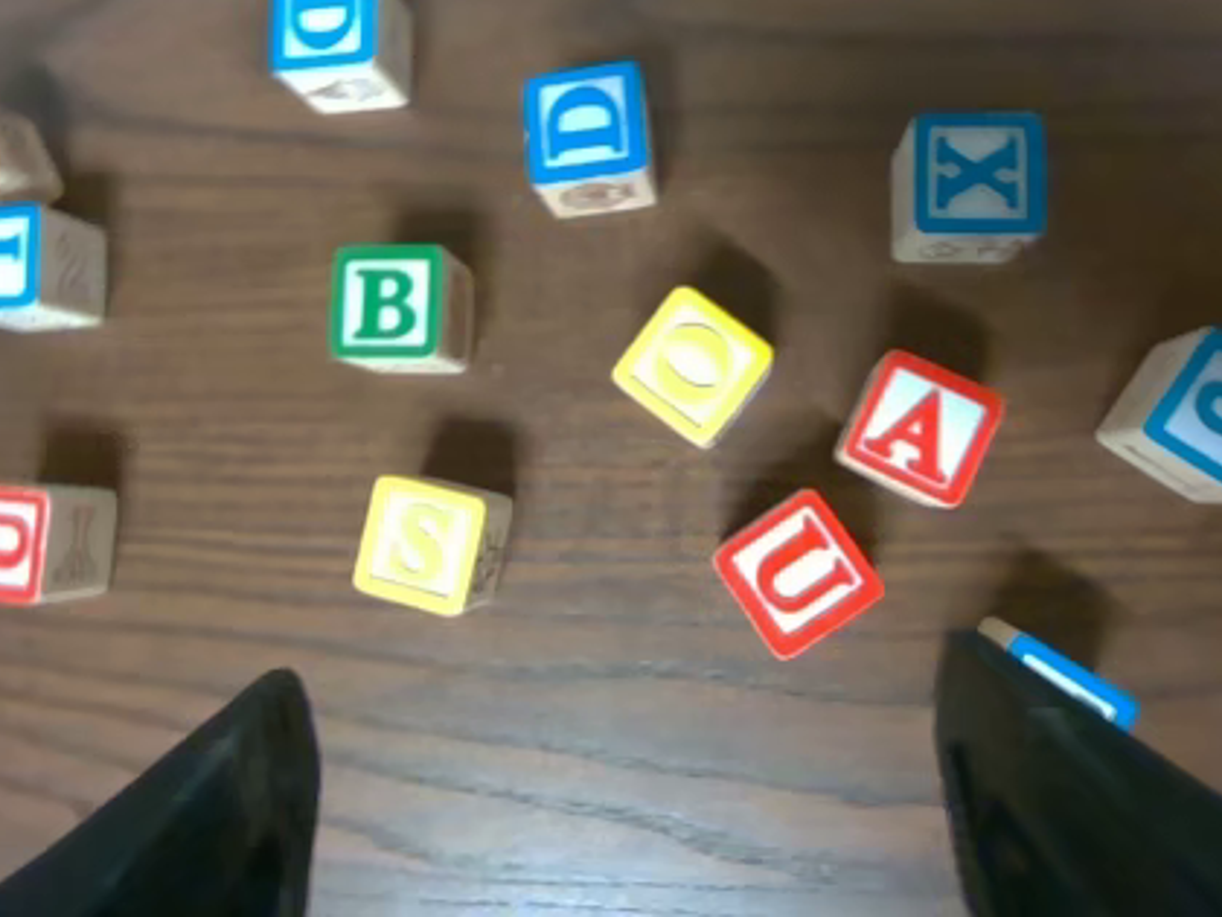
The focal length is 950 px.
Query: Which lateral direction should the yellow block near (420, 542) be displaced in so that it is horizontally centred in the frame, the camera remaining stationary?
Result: Right.
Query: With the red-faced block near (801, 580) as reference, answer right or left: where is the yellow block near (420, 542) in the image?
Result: Left.
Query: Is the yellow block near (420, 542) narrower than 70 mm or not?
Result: Yep.
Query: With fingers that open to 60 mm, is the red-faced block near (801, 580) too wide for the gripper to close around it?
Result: Nope.
